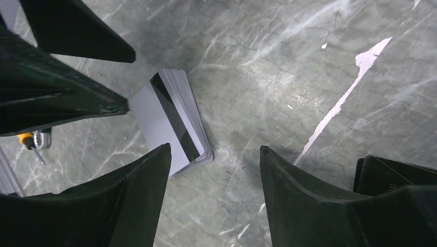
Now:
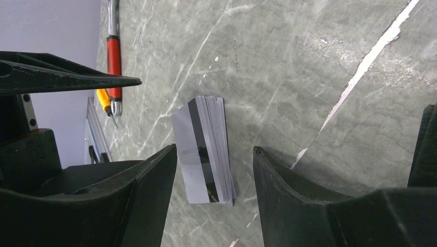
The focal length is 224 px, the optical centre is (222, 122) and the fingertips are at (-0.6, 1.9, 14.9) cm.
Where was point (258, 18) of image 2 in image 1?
[233, 78]
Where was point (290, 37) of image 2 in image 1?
[262, 99]
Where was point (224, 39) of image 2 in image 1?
[197, 89]
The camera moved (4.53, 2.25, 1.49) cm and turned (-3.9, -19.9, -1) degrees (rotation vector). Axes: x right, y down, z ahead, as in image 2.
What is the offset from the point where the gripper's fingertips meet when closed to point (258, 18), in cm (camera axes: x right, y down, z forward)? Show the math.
Same point in image 1: (233, 78)
Lens distortion: small
Corrected for the turn = (233, 78) rotated by (3.9, 19.9, 1) degrees = (318, 58)
Parallax in x = 318 - 258 = 60 px
Pixels from centre = 318 - 222 = 96 px
Depth = (focal length × move right - pixels from centre × move ahead) / parallax = (224 × 4.53 - 96 × 1.49) / 60 = (1014.72 - 143.04) / 60 = 871.68 / 60 = 14.5 cm
Right of the camera = (x - centre x) × depth / focal length = (258 - 222) × 14.5 / 224 = 2.3 cm
Down from the camera = (y - centre y) × depth / focal length = (18 - 122) × 14.5 / 224 = -6.7 cm
From the fingertips = (right, down, depth) - fingertips = (2.3, -6.7, 14.5) - (-0.6, 1.9, 14.9) = (2.9, -8.6, -0.4) cm
Between the fingers? no
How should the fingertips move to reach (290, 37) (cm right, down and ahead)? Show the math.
Same point in image 1: (262, 99)
Lens distortion: small
Corrected for the turn = (262, 99) rotated by (3.9, 19.9, 1) degrees = (353, 81)
Parallax in x = 353 - 290 = 63 px
Pixels from centre = 353 - 222 = 131 px
Depth = (focal length × move right - pixels from centre × move ahead) / parallax = (224 × 4.53 - 131 × 1.49) / 63 = (1014.72 - 195.19) / 63 = 819.53 / 63 = 13.0 cm
Right of the camera = (x - centre x) × depth / focal length = (290 - 222) × 13.0 / 224 = 3.9 cm
Down from the camera = (y - centre y) × depth / focal length = (37 - 122) × 13.0 / 224 = -4.9 cm
From the fingertips = (right, down, depth) - fingertips = (3.9, -4.9, 13.0) - (-0.6, 1.9, 14.9) = (4.5, -6.8, -1.9) cm
Between the fingers? no
